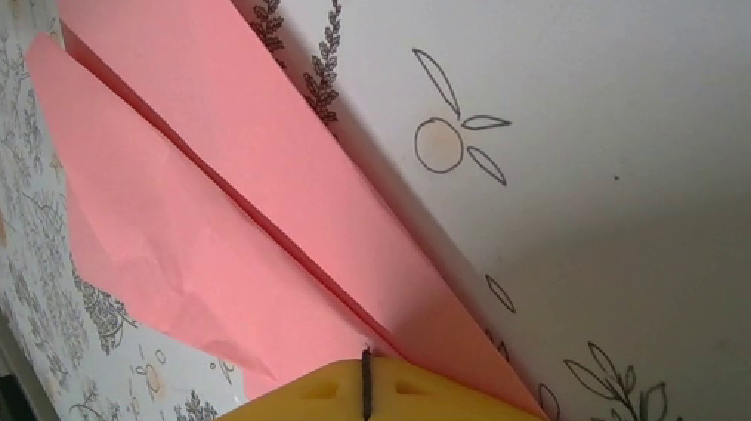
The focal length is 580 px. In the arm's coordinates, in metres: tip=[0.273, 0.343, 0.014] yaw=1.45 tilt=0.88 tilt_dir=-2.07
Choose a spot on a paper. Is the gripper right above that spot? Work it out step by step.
Paper: pixel (223, 216)
Where the gripper would land: (386, 378)
Gap right in the picture ≈ -0.045 m
Gap up in the picture ≈ 0.022 m
Picture right, in the arm's axes = (cos(yaw), sin(yaw)) = (cos(1.45), sin(1.45)) = (0.121, 0.993)
Picture up, in the arm's axes = (-sin(yaw), cos(yaw)) = (-0.993, 0.121)
Move = gap right * picture right + gap up * picture up = -0.045 * (0.121, 0.993) + 0.022 * (-0.993, 0.121) = (-0.027, -0.042) m
Goal = tip + move = (0.273, 0.343) + (-0.027, -0.042) = (0.246, 0.301) m
Distance to move = sqrt((-0.027)^2 + (-0.042)^2) = 0.050 m
Lined up (within 0.02 m)? 0.050 >= 0.02, so no
